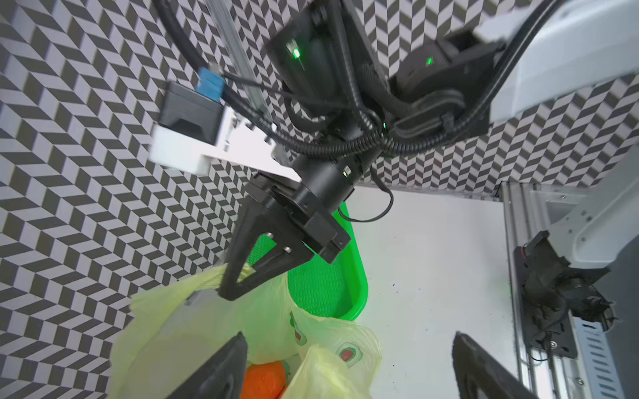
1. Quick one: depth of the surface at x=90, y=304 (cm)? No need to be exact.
41 cm
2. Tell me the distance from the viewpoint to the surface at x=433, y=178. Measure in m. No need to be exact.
0.67 m
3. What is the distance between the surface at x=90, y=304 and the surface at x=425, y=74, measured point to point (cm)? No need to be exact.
62 cm
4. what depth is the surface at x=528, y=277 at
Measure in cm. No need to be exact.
41 cm
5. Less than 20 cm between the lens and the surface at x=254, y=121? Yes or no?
Yes
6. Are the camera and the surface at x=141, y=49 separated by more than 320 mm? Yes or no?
Yes
